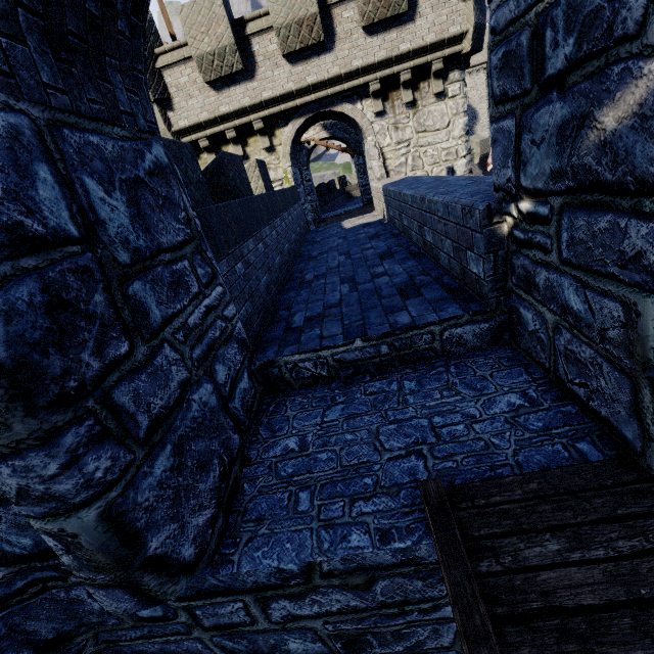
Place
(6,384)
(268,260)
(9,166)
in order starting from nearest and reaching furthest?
1. (6,384)
2. (9,166)
3. (268,260)

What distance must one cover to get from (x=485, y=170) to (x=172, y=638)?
5951cm

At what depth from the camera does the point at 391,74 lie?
33.9ft

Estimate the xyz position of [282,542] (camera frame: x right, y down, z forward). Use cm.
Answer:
(-30, 147, 224)

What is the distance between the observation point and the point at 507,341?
11.5ft

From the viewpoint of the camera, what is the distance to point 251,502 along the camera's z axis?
8.51ft

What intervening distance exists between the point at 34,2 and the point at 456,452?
3.71 meters

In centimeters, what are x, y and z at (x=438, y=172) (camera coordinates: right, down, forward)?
(405, -560, 1183)

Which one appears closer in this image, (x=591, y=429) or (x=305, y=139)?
(x=591, y=429)

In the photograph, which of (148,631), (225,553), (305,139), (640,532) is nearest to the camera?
(640,532)

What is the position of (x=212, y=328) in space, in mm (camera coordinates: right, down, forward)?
(-1035, 14, 2943)

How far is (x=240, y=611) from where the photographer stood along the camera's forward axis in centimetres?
234

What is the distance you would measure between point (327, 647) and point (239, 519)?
122 centimetres

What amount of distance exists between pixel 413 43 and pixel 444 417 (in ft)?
39.0

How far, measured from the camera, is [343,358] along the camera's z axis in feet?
11.9

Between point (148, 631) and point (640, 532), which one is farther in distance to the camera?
point (148, 631)

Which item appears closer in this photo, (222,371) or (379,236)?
(222,371)

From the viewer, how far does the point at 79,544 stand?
1609 millimetres

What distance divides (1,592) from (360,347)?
3.27m

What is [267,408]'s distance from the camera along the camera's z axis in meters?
3.65

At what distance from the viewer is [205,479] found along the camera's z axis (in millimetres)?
2320

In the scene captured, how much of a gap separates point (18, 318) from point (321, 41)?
1202 cm

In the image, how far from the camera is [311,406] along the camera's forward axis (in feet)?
11.4
